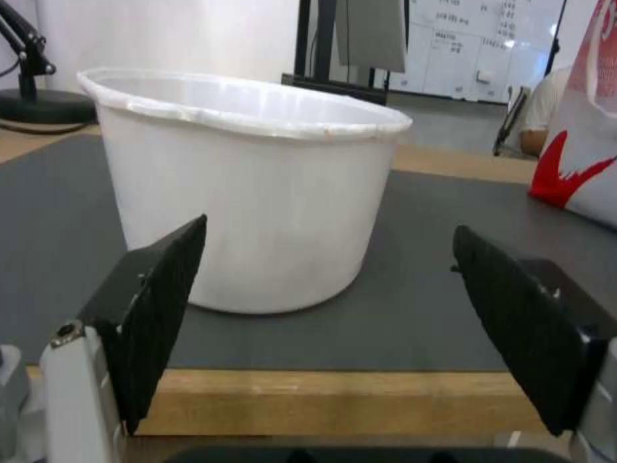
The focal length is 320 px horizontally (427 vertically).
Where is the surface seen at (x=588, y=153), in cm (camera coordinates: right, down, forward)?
(39.3, -8.2, 45.3)

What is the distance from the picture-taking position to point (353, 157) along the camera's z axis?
0.612ft

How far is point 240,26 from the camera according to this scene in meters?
0.713

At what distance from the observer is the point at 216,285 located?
0.195 m

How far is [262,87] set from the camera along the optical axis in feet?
1.157

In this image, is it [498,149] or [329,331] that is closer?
[329,331]

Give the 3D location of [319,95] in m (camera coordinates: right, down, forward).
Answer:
(0.011, -0.109, 0.344)

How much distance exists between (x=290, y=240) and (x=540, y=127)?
7.253ft

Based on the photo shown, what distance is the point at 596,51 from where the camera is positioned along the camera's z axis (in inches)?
16.17

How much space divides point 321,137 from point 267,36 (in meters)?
0.640

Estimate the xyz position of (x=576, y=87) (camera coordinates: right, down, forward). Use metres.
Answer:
(0.386, -0.156, 0.466)

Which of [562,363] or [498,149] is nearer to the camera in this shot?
[562,363]

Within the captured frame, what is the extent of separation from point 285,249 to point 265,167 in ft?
0.140

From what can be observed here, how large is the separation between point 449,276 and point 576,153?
0.352 metres

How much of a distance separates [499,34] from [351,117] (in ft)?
10.042

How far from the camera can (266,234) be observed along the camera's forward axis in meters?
0.185

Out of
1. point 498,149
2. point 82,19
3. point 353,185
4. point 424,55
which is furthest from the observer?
point 424,55

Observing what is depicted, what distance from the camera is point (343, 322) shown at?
0.210m

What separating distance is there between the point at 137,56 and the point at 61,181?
47.0 cm

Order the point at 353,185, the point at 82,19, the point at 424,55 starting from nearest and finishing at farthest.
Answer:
the point at 353,185 → the point at 82,19 → the point at 424,55

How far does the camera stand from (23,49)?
0.528 m

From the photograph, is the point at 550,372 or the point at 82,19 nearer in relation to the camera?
the point at 550,372

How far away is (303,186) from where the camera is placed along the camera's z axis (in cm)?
17.8
